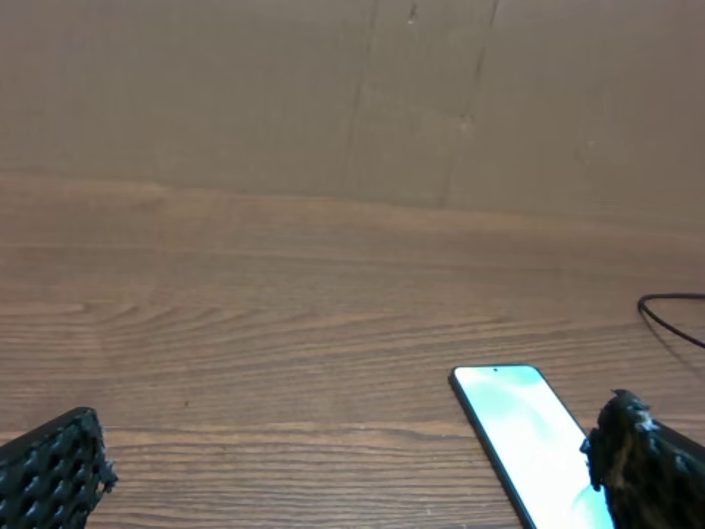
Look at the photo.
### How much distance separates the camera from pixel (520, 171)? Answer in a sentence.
Seen from the camera, pixel (520, 171) lies at a depth of 665 millimeters.

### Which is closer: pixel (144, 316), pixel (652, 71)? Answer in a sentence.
Checking pixel (144, 316) against pixel (652, 71), the one with less depth is pixel (144, 316).

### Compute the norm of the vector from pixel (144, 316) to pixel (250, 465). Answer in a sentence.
Taking depth into account, pixel (144, 316) and pixel (250, 465) are 159 millimeters apart.

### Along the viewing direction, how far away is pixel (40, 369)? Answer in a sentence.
The distance from the camera to pixel (40, 369) comes out to 304 millimeters.

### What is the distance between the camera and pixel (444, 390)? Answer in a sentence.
The estimated depth of pixel (444, 390) from the camera is 358 millimeters.

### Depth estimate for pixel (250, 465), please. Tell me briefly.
Looking through the camera, pixel (250, 465) is about 274 millimeters away.

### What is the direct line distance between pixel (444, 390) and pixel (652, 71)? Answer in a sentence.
Taking depth into account, pixel (444, 390) and pixel (652, 71) are 549 millimeters apart.

